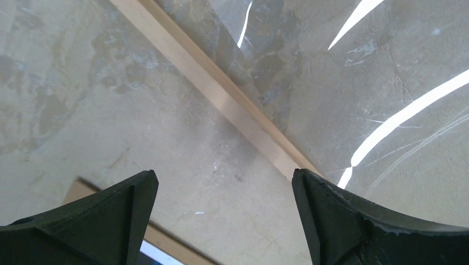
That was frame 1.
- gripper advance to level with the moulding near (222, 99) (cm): 7
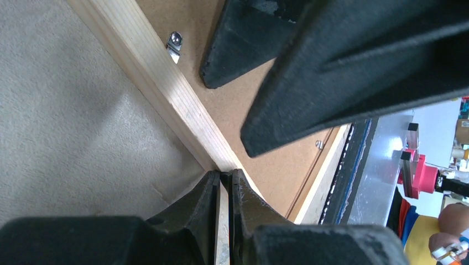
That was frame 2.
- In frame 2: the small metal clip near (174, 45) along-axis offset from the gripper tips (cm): 3
